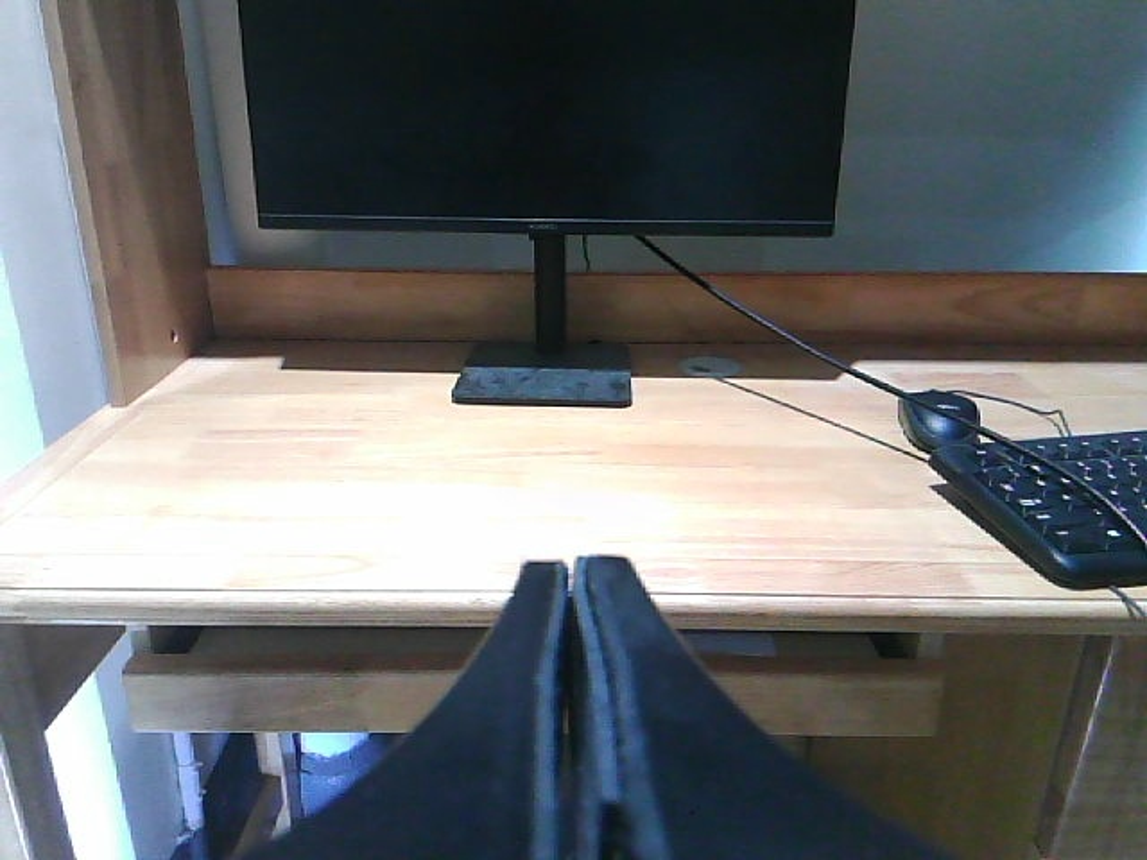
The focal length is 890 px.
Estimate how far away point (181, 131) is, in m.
0.95
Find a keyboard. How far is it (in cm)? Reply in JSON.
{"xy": [1058, 504], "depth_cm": 61.7}
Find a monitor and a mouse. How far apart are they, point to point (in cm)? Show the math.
Monitor: at (545, 108), depth ≈ 82.9 cm
Mouse: at (941, 418), depth ≈ 76.3 cm
Gap across the image ≈ 44.5 cm
Depth gap = 82.9 - 76.3 = 6.6 cm
Distance = √(gap across the image² + depth gap²) = √(44.5² + 6.6²) = 45.0 cm
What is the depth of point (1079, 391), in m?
0.92
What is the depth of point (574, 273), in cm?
102.0
